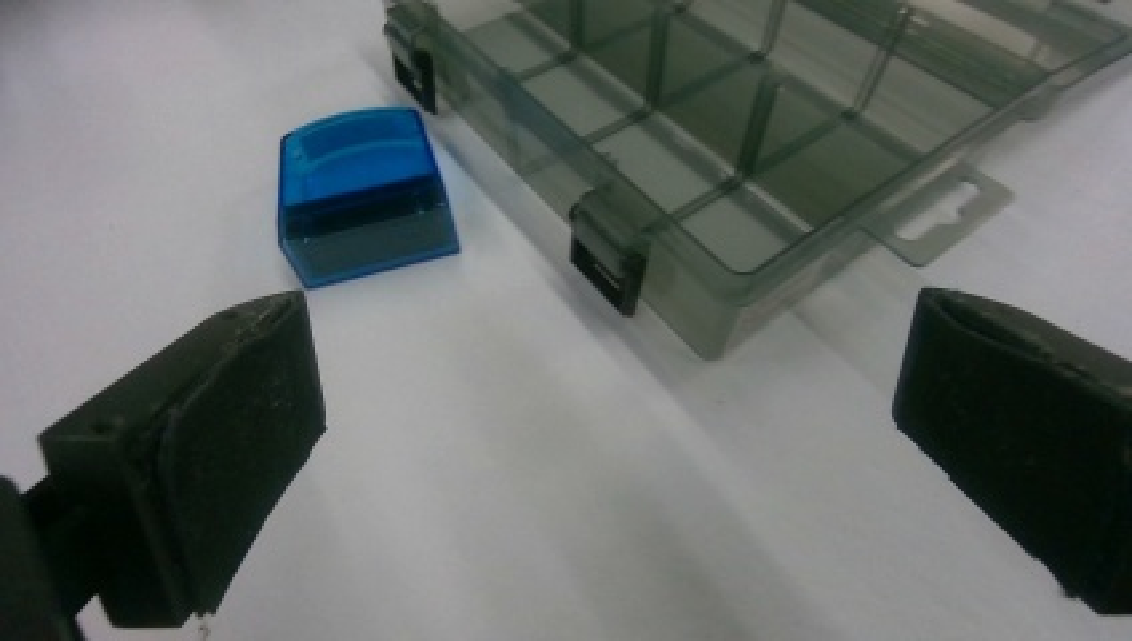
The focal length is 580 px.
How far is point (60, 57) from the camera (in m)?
0.257
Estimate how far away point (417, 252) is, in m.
0.181
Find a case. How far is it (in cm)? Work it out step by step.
Location: (364, 198)
Edges: (278, 213), (438, 173)
Span in pixels = √((438 - 278)² + (213 - 173)²) = 165 px
Actual span ≈ 4.9 cm
Distance from the camera = focal length × actual span / span in pixels = 580 × 4.9 / 165 = 17.2 cm
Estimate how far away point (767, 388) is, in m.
0.157
